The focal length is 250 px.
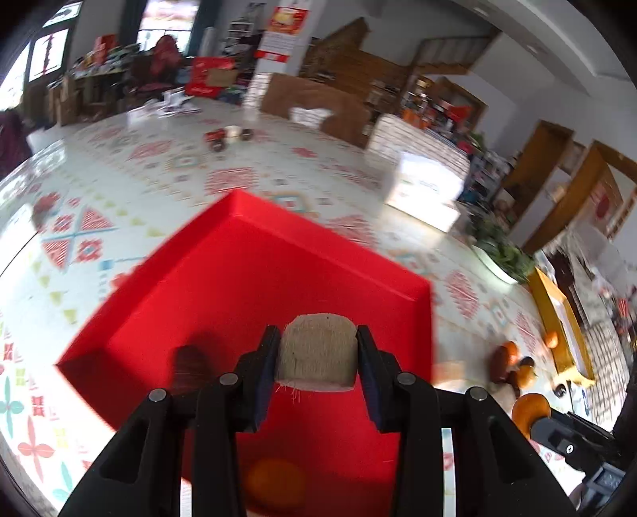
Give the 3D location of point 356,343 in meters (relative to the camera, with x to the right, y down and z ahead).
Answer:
(0.018, 0.035, 0.110)

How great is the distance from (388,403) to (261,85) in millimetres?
1018

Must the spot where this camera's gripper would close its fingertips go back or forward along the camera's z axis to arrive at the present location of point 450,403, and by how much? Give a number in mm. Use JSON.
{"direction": "back", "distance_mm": 63}

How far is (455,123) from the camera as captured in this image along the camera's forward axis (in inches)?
92.65

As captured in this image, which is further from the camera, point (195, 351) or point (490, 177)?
point (490, 177)

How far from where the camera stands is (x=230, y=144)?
0.395 meters

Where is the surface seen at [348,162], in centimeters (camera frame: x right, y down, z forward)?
(6.8, -23.9, 51.2)

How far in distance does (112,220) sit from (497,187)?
440.5cm

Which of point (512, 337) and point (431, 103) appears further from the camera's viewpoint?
point (431, 103)

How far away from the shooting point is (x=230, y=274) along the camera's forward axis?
0.206 metres

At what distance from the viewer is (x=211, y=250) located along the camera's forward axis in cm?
21.5

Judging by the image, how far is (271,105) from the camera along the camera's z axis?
75.5cm

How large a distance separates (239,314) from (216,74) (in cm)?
278.0

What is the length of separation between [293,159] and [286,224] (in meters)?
0.237

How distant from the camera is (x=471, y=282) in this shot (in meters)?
0.348

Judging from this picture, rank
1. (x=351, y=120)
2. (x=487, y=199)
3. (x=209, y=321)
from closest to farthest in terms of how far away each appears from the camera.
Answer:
(x=209, y=321)
(x=351, y=120)
(x=487, y=199)

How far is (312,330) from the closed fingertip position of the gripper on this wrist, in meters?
0.021

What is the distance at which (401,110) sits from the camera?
2.156m

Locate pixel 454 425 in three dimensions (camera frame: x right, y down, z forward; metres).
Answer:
(0.047, 0.054, 0.062)

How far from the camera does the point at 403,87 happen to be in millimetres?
2239

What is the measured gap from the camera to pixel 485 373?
0.738 feet

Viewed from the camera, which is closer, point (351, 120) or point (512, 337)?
point (512, 337)

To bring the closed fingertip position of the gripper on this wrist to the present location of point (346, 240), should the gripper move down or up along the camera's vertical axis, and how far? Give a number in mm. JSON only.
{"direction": "up", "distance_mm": 62}

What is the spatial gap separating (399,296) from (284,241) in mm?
139

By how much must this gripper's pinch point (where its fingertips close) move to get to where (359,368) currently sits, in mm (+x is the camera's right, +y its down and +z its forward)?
(19, 11, -27)

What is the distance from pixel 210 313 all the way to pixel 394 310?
176 mm

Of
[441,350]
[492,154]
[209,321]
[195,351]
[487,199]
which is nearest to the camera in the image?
[195,351]
